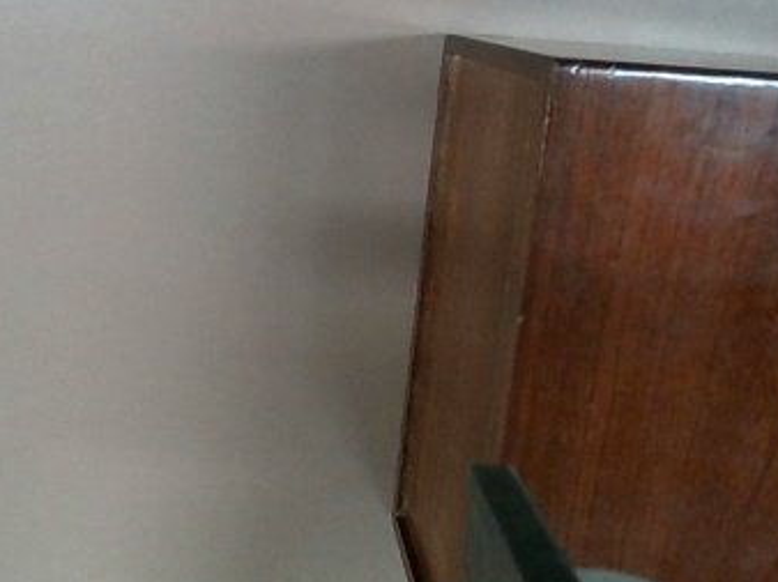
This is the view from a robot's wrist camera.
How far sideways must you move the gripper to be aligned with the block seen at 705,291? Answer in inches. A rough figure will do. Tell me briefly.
8 inches to the right or so.

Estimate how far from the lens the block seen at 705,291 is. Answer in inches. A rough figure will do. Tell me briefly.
15 inches.

